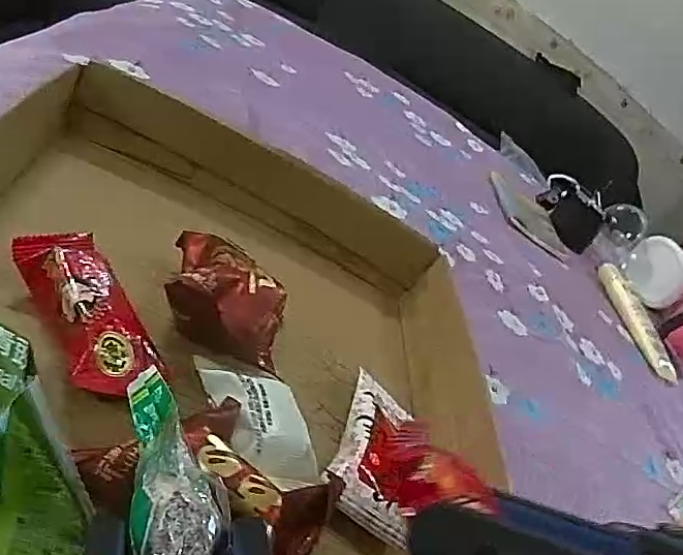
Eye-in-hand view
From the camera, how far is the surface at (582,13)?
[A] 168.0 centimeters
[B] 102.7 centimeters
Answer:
A
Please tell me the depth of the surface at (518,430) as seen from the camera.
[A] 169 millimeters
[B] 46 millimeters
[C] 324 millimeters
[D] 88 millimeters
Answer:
C
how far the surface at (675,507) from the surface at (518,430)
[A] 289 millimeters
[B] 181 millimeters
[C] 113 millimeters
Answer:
B
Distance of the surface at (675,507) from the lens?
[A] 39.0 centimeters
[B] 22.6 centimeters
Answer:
A
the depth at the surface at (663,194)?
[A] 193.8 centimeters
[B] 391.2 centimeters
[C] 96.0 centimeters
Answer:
A
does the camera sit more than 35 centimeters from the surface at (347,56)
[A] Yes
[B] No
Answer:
A
